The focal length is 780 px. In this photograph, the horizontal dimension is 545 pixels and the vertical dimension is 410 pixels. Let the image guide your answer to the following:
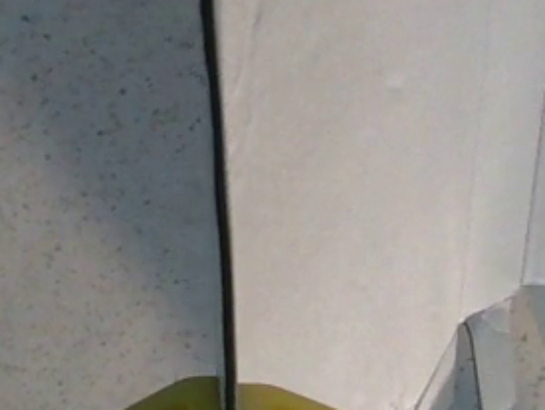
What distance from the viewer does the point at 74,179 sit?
35.1 centimetres

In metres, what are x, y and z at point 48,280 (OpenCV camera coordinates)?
(-0.114, 0.038, 0.393)

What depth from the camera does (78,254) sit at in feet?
1.228

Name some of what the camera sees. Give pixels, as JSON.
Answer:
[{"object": "box", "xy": [383, 52]}]

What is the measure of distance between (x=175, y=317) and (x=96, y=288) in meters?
0.045

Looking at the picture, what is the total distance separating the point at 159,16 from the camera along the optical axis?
0.951ft

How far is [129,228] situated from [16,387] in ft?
0.531

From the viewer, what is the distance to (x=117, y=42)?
30.4 cm

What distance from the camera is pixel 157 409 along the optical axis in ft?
0.275

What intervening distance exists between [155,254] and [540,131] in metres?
0.177

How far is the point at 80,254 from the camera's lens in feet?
1.226

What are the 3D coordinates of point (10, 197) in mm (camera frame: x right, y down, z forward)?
(-129, -4, 375)

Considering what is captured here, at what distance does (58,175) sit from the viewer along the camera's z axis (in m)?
0.353

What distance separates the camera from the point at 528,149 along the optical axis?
0.824 ft

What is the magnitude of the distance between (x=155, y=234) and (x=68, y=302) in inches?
3.16
